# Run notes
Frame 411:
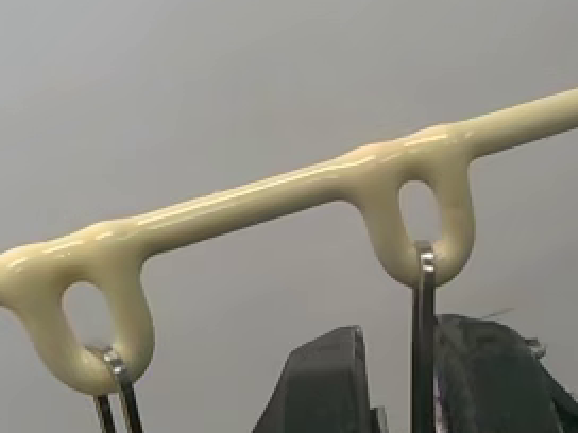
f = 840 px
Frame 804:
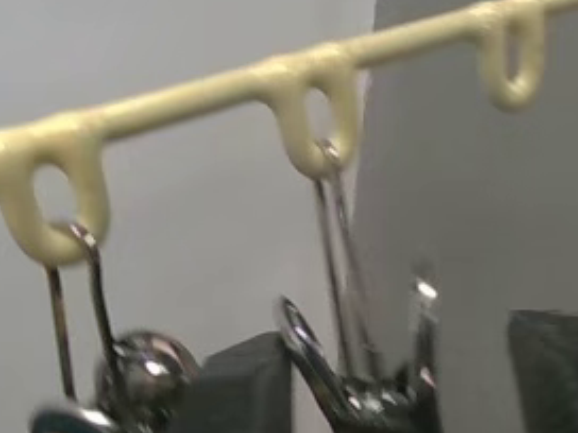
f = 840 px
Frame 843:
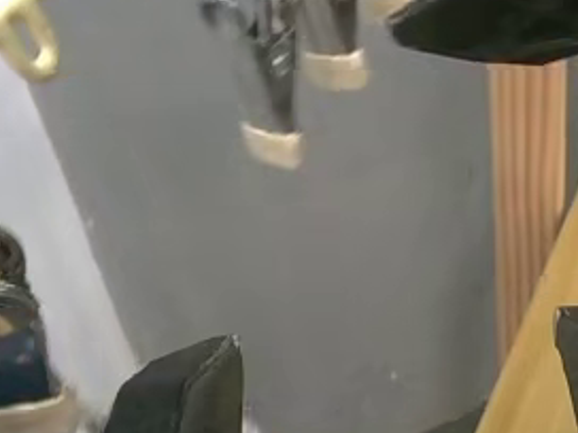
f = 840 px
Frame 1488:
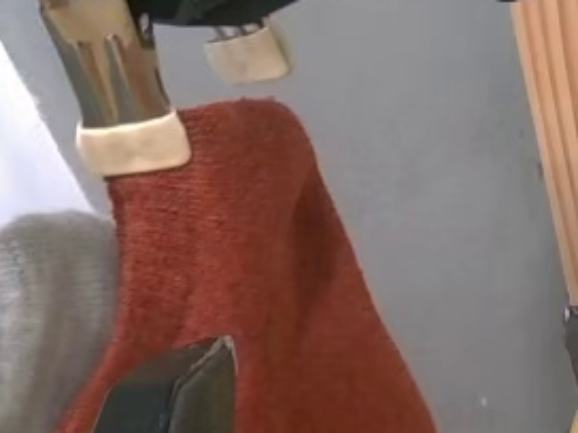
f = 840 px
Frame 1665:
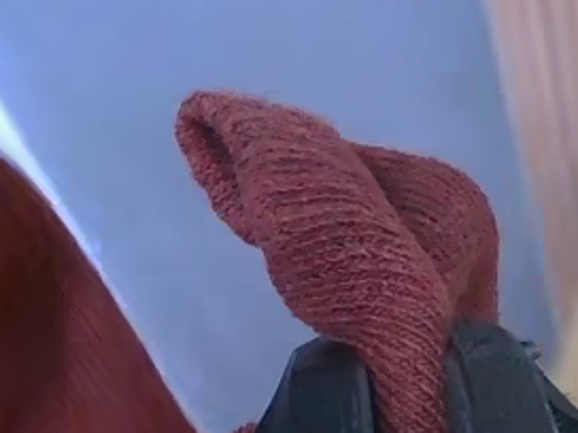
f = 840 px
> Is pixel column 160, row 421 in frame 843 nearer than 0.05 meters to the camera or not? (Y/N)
N.
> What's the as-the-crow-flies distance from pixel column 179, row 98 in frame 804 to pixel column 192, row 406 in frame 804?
0.04 meters.
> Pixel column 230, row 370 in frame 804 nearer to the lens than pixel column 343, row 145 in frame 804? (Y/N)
Y.
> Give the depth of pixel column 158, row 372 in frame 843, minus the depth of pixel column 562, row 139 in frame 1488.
-0.33 meters.
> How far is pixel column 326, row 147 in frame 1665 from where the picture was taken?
0.10 meters.
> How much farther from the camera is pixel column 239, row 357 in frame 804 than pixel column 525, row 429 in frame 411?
0.04 meters.
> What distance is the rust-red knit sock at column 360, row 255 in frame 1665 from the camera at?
0.09 meters.
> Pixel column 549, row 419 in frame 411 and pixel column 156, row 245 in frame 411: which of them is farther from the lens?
Pixel column 156, row 245 in frame 411.
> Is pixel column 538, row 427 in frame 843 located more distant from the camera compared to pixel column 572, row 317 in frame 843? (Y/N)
Y.
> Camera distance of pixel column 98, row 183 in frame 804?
0.10 meters.
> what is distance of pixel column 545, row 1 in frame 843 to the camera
0.14 meters.
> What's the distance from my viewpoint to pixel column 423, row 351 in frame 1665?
0.08 meters.
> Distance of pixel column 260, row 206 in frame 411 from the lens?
0.12 meters.
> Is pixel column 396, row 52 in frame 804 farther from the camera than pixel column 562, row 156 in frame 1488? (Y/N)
N.
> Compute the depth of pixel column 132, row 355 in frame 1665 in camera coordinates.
0.11 meters.
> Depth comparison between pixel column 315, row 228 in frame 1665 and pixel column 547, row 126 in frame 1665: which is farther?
Pixel column 547, row 126 in frame 1665.
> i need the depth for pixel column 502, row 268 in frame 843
0.54 meters.
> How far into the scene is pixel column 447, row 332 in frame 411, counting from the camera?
0.09 meters.
